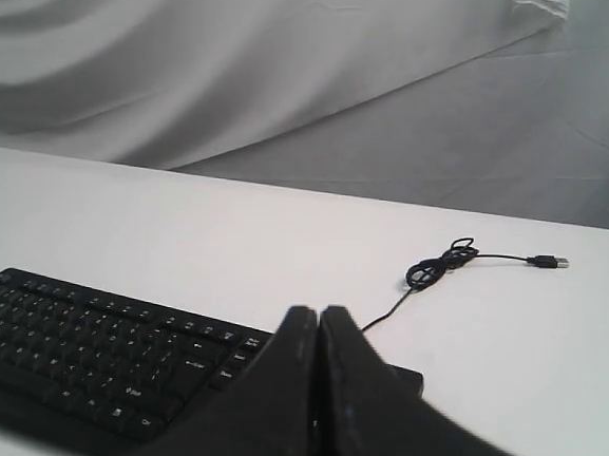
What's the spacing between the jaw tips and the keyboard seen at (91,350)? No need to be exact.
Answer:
35 cm
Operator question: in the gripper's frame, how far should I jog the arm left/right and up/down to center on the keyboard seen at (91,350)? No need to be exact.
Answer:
left 17 cm / down 17 cm
